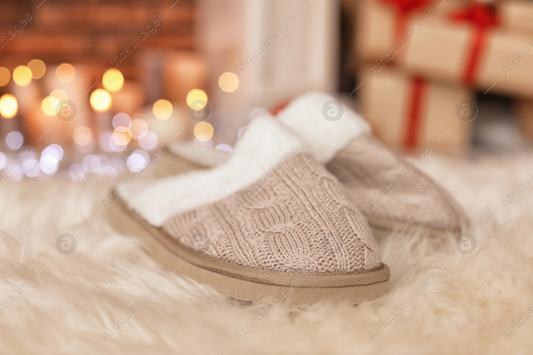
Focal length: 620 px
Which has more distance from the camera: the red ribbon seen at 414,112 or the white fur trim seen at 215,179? The red ribbon is the more distant one.
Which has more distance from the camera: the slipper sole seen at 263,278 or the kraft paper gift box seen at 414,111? The kraft paper gift box is the more distant one.
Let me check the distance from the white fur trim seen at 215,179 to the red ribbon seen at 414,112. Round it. ~56 centimeters
